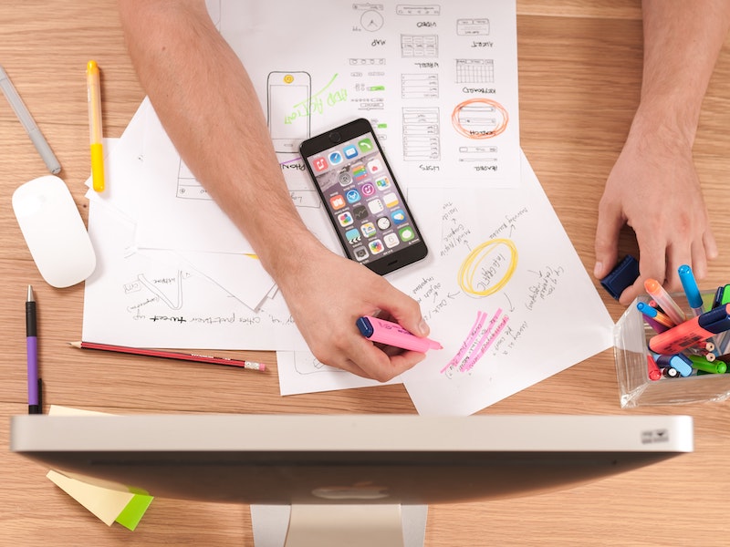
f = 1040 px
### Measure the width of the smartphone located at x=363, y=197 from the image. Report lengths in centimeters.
7.1

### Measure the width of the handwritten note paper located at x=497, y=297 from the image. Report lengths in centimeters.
20.1

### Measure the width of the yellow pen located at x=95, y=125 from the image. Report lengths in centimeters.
1.1

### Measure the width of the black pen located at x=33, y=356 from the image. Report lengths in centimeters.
0.9

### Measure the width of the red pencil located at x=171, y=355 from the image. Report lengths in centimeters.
0.7

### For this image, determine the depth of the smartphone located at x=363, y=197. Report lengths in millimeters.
991

